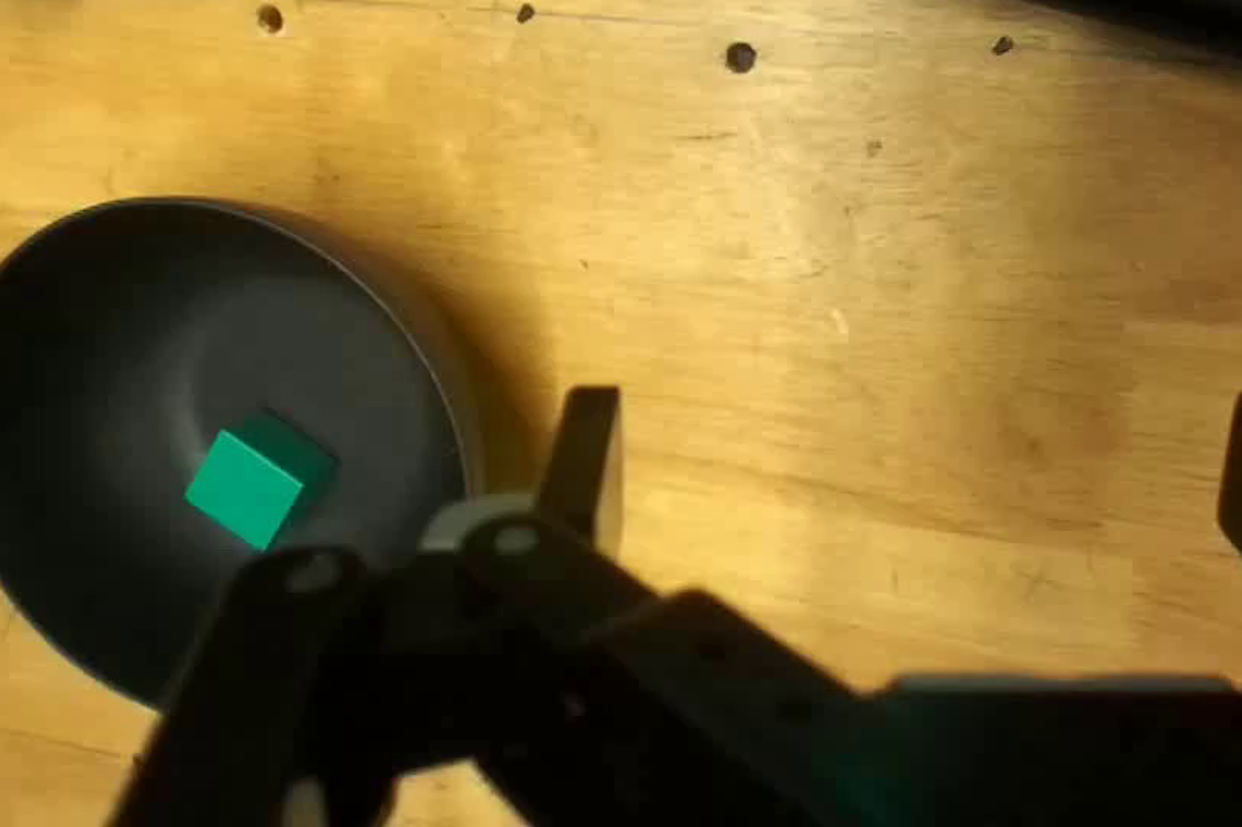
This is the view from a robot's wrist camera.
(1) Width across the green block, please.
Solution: approximately 3.8 cm
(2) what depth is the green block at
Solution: approximately 38.1 cm
